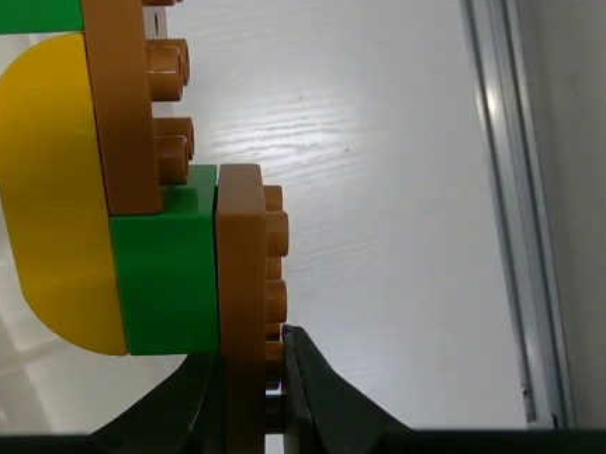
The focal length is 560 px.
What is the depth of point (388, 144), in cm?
32.4
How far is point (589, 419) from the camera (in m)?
0.383
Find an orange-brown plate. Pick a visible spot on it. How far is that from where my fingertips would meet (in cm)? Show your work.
Where the fingertips would meet: at (254, 330), depth ≈ 14.9 cm
Orange-brown plate: at (243, 314), depth ≈ 11.3 cm
Forward = object depth - fingertip depth = 11.3 - 14.9 = -3.6 cm
Right of the fingertips ≈ -0.1 cm
Down from the fingertips ≈ -0.9 cm
Total distance = √(forward² + right² + down²) = √((-3.6)² + (-0.1)² + (-0.9)²) = 3.7 cm
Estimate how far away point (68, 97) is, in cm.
9.3
